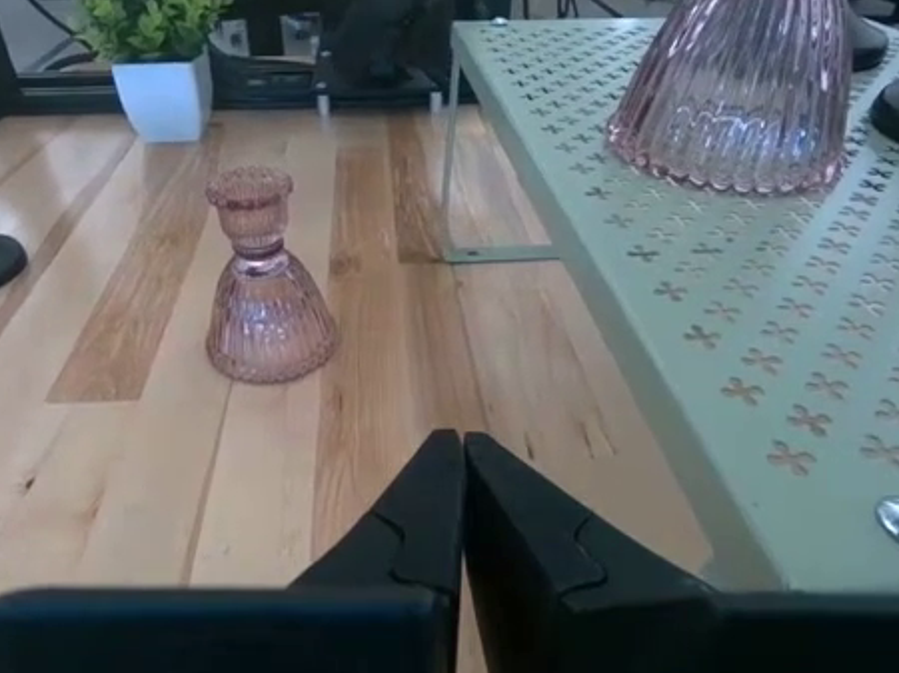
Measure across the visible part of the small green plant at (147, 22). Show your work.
True size ~ 10.4 cm
Opposite edges: (78, 22), (216, 22)
Size in pixels = 216 - 78 = 138 px
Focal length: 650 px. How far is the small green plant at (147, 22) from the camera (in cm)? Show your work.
Depth = focal length * true size / size in pixels = 650 * 10.4 / 138 = 49.0 cm
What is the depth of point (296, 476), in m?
0.275
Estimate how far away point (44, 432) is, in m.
0.294
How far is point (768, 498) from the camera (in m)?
0.098
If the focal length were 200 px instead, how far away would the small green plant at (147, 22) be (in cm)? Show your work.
Depth = focal length * true size / size in pixels = 200 * 10.4 / 138 = 15.1 cm
